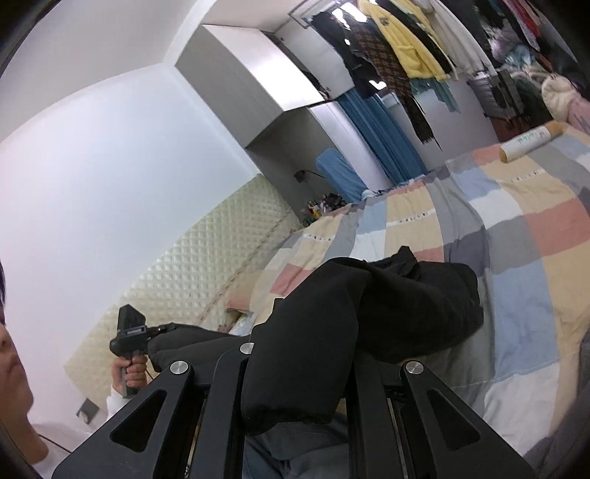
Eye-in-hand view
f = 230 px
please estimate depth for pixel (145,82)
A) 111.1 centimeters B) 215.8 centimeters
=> A
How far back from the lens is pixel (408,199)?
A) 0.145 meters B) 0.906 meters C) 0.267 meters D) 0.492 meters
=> B
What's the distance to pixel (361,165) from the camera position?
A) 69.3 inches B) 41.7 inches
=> A
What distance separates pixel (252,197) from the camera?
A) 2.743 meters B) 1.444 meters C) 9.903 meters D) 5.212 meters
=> B
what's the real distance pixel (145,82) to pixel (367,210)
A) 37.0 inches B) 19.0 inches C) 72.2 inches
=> C
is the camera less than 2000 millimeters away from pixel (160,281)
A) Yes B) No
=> A
